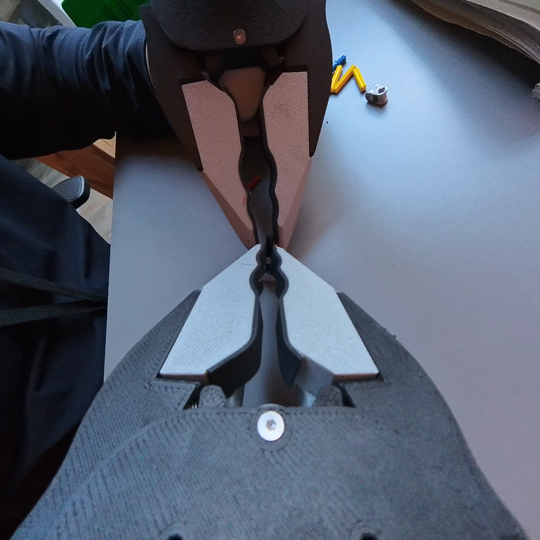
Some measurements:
The point at 253,266 has a depth from the camera of 0.111 m.
The Euclidean distance from the point at 480,402 to the point at 33,350 measures 0.336 m.
Checking the point at 379,295 against the point at 168,179, the one with less depth is the point at 379,295.
Compared with the point at 477,229, the point at 33,350 is farther from the lens by 0.096 m.
Seen from the camera, of the point at 305,216 and the point at 480,402 the further one is the point at 305,216.
